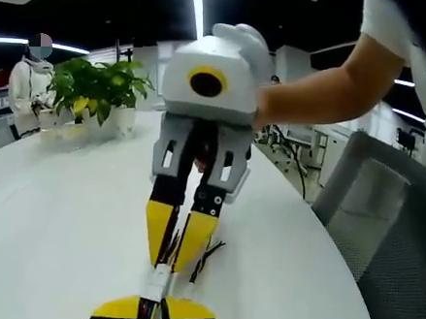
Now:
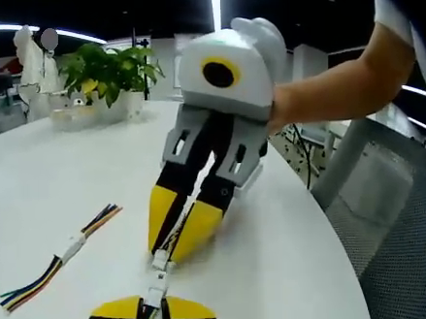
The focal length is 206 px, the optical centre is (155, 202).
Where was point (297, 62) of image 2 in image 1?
[280, 63]
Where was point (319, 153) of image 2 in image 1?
[306, 153]
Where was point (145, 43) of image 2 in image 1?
[129, 53]
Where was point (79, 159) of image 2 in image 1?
[77, 186]
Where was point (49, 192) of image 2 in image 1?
[53, 228]
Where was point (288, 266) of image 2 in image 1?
[300, 289]
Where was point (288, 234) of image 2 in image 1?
[296, 257]
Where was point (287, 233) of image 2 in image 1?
[295, 256]
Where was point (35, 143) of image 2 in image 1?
[27, 167]
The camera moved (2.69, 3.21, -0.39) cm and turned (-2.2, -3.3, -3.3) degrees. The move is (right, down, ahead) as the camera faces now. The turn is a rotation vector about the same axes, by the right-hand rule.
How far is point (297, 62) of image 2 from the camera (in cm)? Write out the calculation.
Match in image 1: (280, 63)
Lens distortion: too large to triangulate
Depth by eye ≈ 310.4 cm
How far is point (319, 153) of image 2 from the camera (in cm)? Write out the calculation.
Match in image 1: (306, 153)
Lens distortion: too large to triangulate
Depth by eye ≈ 243.1 cm
